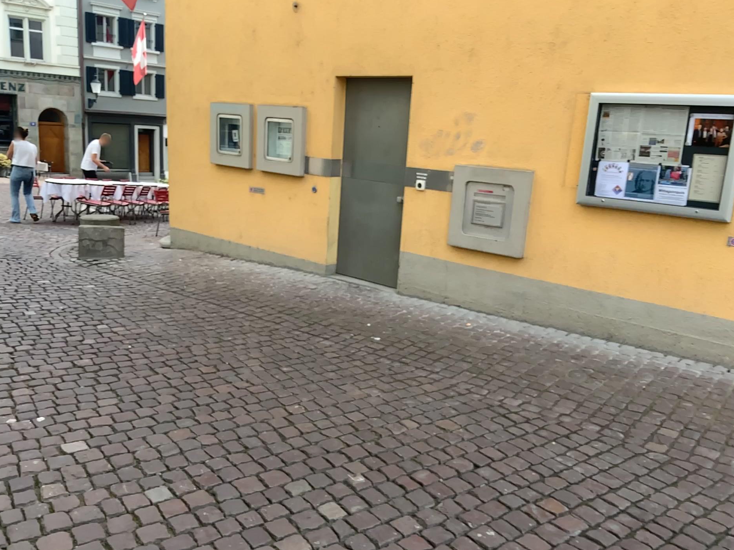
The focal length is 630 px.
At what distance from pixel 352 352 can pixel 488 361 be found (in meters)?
0.89

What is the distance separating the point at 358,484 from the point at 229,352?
5.57 ft

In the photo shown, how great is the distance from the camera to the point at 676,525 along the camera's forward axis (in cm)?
240

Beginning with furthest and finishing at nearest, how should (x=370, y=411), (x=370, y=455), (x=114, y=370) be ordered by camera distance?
(x=114, y=370) > (x=370, y=411) > (x=370, y=455)

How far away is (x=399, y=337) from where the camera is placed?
4508mm

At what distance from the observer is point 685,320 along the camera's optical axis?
14.7 ft

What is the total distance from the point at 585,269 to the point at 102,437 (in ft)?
12.0

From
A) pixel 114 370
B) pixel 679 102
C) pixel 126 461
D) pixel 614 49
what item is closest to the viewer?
pixel 126 461

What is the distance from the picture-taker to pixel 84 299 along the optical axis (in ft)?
16.3

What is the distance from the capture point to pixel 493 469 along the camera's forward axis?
272 centimetres

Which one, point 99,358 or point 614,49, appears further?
point 614,49

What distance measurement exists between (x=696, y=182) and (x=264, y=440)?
3341 mm

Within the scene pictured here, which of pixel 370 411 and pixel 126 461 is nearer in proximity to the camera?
pixel 126 461

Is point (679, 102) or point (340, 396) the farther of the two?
point (679, 102)

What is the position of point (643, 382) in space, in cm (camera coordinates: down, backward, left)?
(65, -384, -169)

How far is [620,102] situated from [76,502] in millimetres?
4154

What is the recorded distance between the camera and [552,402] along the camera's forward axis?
11.4 ft

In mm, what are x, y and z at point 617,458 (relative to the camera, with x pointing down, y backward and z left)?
(845, -2902, -1154)

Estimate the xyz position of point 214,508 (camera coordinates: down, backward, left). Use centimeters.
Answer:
(85, -229, 56)

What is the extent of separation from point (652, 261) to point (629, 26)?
1681 mm

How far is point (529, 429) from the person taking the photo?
3141 millimetres

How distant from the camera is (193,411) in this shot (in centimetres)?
306

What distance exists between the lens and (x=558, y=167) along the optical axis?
5000 millimetres
